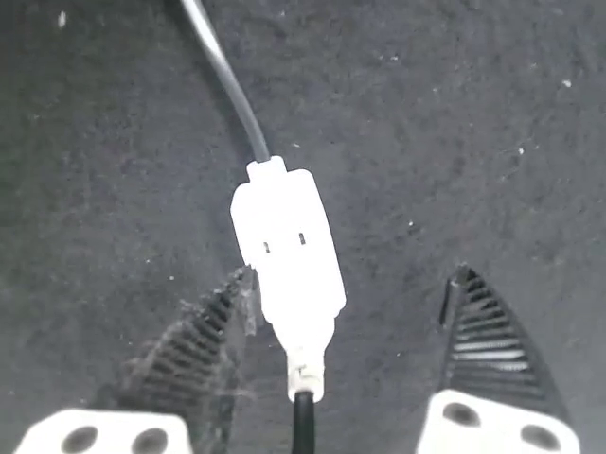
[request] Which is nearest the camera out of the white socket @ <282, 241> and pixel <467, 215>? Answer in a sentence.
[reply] The white socket @ <282, 241> is nearer the lens.
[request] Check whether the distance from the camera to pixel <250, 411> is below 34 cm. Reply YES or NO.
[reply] YES
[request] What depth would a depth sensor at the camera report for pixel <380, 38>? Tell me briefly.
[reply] About 13.6 cm.
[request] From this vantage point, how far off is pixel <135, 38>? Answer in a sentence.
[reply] That's 12.5 cm.
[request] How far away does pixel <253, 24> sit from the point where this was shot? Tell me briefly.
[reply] Somewhere near 12.9 cm.
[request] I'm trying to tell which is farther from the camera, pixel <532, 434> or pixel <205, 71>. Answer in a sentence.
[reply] I think pixel <205, 71>.
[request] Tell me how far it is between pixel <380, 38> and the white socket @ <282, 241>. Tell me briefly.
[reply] Looks like 7.2 cm.
